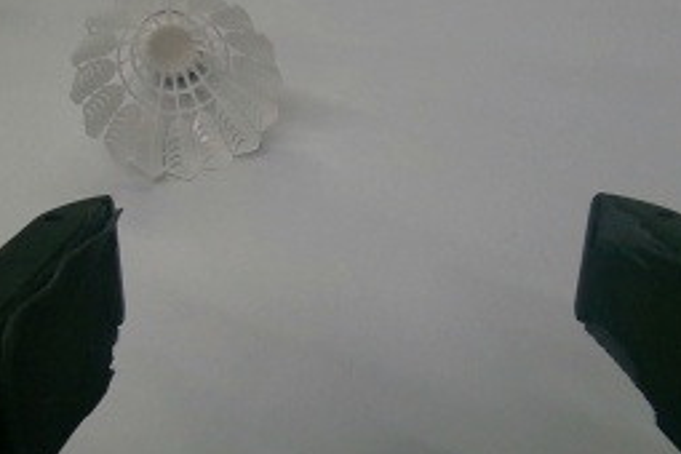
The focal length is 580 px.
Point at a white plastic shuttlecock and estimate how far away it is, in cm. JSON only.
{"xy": [177, 81], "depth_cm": 18.7}
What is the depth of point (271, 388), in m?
0.14
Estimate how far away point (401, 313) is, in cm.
15.1
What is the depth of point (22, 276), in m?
0.07
